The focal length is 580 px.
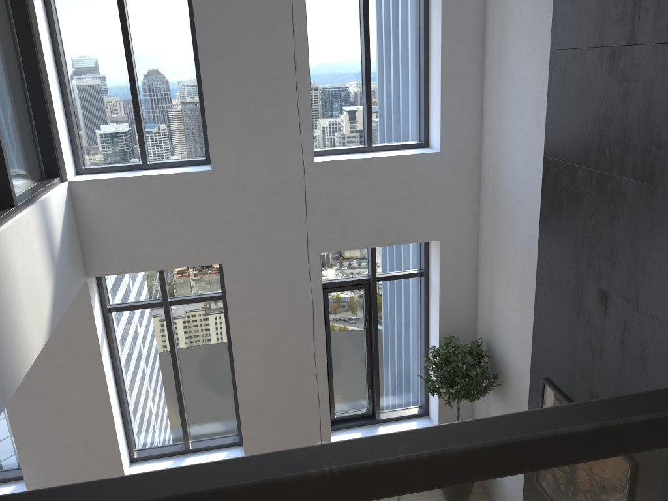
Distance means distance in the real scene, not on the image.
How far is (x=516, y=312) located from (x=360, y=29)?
127 inches

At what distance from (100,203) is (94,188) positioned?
0.15 metres

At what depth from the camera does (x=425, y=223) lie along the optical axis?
20.1ft

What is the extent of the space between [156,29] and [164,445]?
4606 mm

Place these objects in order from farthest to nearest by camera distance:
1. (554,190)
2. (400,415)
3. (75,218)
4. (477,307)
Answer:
(400,415) → (477,307) → (75,218) → (554,190)

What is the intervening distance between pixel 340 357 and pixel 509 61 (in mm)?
3748

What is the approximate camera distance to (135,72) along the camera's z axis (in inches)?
218

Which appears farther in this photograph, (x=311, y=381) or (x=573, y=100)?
(x=311, y=381)

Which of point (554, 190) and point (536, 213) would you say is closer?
point (554, 190)

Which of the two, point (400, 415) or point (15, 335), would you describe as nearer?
point (15, 335)

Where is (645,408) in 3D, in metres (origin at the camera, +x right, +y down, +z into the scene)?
(0.37, 0.19, 0.69)

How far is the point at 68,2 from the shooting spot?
5.31 metres

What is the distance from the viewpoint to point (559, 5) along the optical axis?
3.85 meters

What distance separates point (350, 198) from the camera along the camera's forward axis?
5.88m

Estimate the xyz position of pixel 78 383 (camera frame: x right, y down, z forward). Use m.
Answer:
(-2.61, 1.36, 5.91)

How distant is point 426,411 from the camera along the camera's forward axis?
7233 mm

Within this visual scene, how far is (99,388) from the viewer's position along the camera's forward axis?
5.97m

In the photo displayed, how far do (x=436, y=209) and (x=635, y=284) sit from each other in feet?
9.36

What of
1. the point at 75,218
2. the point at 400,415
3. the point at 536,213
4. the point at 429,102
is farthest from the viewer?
the point at 400,415

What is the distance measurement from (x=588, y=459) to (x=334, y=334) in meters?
6.19

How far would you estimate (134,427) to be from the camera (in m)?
6.68

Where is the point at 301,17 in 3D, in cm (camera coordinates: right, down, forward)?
(-30, -213, 529)

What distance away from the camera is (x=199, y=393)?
6.71m
